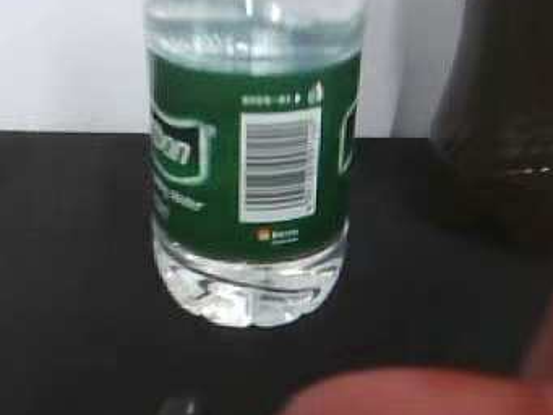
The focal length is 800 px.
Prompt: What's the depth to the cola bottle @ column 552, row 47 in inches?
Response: 9.6

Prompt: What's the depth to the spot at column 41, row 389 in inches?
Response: 7.7

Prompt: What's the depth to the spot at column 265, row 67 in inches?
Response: 7.5

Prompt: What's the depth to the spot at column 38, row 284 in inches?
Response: 9.3

